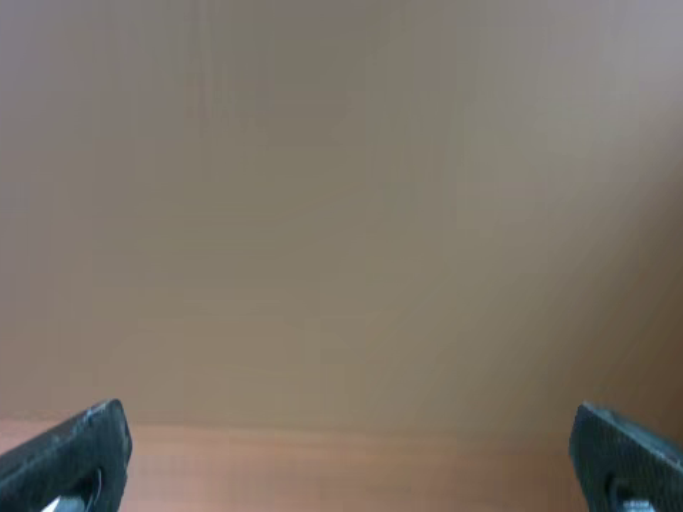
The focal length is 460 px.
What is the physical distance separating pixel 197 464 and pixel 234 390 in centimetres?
10.7

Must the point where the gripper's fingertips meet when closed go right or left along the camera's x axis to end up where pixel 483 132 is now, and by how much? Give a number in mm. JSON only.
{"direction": "right", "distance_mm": 156}

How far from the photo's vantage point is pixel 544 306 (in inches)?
22.96

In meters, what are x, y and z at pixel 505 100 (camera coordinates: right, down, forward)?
(0.181, -0.172, 0.498)

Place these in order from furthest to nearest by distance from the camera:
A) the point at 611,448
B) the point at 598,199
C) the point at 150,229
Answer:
1. the point at 150,229
2. the point at 598,199
3. the point at 611,448

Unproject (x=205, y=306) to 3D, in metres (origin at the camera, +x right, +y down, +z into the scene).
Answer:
(-0.182, 0.068, 0.629)

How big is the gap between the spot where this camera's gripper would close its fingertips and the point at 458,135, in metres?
0.474

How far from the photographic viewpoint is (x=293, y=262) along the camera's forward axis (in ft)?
1.947

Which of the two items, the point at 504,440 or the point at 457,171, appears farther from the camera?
the point at 504,440

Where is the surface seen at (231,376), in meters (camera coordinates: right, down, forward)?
(-0.157, 0.172, 0.666)

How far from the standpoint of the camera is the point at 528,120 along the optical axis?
0.504 meters

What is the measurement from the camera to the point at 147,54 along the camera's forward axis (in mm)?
516

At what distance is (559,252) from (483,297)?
0.109 metres

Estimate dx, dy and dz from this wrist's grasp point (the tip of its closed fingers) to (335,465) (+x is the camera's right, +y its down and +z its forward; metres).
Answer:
(-0.012, 0.250, 0.531)

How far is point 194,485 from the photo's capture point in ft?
1.976

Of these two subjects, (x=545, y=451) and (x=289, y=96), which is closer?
(x=289, y=96)

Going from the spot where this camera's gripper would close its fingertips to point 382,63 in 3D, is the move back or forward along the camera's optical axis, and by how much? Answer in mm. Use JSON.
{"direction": "forward", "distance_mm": 401}

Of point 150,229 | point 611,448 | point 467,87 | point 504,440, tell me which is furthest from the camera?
point 504,440

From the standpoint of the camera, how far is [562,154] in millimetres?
514

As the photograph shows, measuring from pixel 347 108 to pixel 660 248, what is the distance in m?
0.414

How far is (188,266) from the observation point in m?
0.610

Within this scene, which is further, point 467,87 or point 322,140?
point 322,140

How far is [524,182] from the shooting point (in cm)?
53.0

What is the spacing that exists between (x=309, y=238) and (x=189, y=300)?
0.190m

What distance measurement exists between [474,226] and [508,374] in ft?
0.727

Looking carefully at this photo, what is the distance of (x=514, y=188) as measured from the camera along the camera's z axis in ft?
1.749

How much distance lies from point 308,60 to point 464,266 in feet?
0.999
